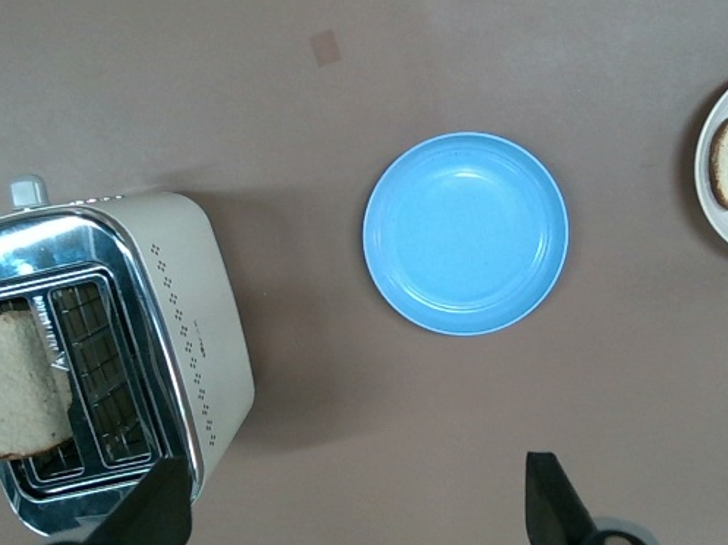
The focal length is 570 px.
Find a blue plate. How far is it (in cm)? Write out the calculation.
Location: (466, 223)
Endpoints: (364, 234), (567, 234)
Size in pixels = 567 − 364 = 203 px
Actual size ≈ 19.9 cm
Depth = focal length × actual size ÷ size in pixels = 570 × 19.9 ÷ 203 = 55.9 cm
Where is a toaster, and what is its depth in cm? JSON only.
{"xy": [120, 280], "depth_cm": 39.7}
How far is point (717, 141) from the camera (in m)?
0.546
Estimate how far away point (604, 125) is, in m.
0.558
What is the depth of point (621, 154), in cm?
56.2
